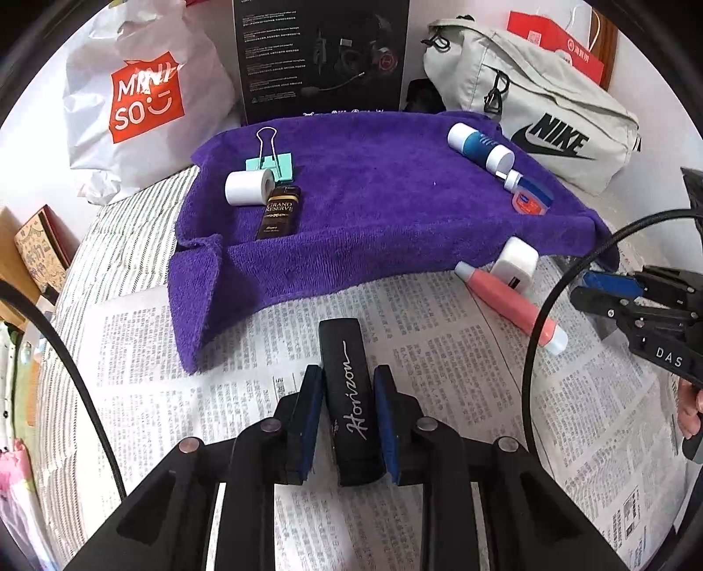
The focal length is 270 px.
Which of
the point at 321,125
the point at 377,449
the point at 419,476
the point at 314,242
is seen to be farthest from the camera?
the point at 321,125

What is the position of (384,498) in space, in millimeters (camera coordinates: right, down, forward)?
(16, 84, 95)

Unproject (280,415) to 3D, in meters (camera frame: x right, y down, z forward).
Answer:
(-0.024, 0.039, 0.088)

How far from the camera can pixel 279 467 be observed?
2.63 inches

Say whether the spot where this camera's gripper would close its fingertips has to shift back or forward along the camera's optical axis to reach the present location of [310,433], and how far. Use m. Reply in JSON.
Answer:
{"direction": "back", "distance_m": 0.048}

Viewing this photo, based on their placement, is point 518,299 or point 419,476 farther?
point 518,299

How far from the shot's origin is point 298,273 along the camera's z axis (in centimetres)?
13.9

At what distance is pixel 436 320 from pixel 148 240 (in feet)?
0.785

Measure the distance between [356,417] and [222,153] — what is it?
24.7 cm

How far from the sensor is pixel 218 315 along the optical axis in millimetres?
126

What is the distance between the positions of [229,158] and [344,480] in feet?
0.878

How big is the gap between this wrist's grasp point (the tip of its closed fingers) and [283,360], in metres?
0.033

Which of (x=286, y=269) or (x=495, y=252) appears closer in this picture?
(x=286, y=269)

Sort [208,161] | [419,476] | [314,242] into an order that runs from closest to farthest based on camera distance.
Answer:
1. [419,476]
2. [314,242]
3. [208,161]

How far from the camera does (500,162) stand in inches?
8.45

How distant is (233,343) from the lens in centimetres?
13.7

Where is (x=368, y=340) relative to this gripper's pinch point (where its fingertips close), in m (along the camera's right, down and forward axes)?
(0.011, -0.017, 0.009)

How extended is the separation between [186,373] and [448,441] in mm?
130

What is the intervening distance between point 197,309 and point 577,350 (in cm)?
22.9

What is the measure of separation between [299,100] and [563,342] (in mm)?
372

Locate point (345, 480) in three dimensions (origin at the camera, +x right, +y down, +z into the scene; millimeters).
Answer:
(-1, 71, 94)

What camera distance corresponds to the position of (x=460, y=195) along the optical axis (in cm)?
20.8

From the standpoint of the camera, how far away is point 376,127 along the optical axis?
25.5 cm

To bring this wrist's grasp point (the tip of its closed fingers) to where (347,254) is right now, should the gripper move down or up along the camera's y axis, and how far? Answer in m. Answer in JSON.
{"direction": "up", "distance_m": 0.061}

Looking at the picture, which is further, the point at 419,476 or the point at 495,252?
the point at 495,252

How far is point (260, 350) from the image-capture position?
13.5cm

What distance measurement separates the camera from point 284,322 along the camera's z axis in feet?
0.473
